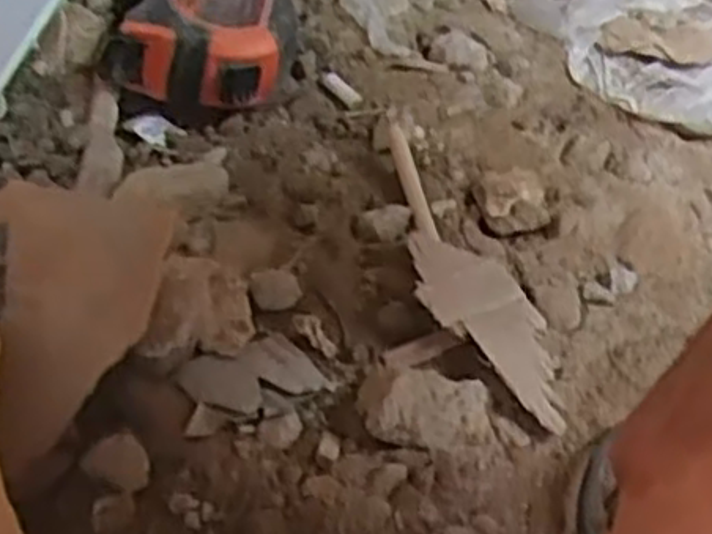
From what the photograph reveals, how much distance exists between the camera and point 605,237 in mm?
541

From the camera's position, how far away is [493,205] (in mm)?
532

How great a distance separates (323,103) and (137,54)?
104 millimetres

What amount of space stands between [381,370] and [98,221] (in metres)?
0.133

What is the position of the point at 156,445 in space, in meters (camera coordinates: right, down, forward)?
(-0.077, 0.069, 0.417)

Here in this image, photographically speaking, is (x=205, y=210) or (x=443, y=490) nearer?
(x=443, y=490)

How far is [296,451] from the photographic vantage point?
43.1cm

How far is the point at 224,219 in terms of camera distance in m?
0.520

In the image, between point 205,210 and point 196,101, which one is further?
point 196,101

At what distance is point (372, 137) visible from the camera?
57.6cm

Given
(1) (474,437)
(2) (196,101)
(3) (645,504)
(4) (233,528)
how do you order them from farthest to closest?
(2) (196,101) > (1) (474,437) > (4) (233,528) > (3) (645,504)

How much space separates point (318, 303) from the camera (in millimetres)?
484

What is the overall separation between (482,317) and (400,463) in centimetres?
8.4

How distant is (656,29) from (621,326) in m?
0.249

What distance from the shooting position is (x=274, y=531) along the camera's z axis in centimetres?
40.4

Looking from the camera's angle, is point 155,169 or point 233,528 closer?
point 233,528

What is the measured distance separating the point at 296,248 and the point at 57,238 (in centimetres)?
12.6

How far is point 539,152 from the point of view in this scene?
58.1 centimetres

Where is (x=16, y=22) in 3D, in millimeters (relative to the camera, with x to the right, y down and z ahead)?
(-175, -126, 572)

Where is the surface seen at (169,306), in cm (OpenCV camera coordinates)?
(-7.9, 1.7, 45.5)

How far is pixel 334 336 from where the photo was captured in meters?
0.478

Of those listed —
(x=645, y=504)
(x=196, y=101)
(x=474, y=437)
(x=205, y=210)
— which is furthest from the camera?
(x=196, y=101)
